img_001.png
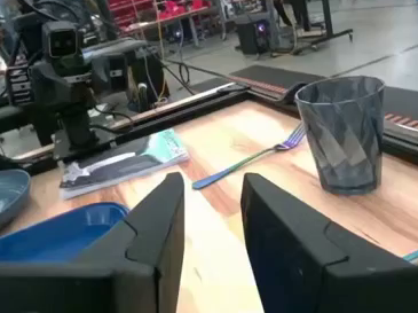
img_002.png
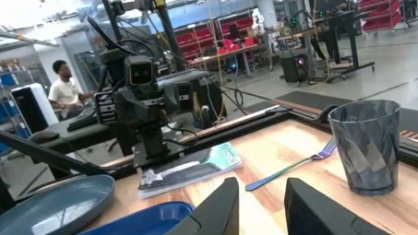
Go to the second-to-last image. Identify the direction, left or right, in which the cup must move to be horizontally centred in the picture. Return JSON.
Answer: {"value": "left"}
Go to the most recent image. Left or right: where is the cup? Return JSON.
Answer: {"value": "right"}
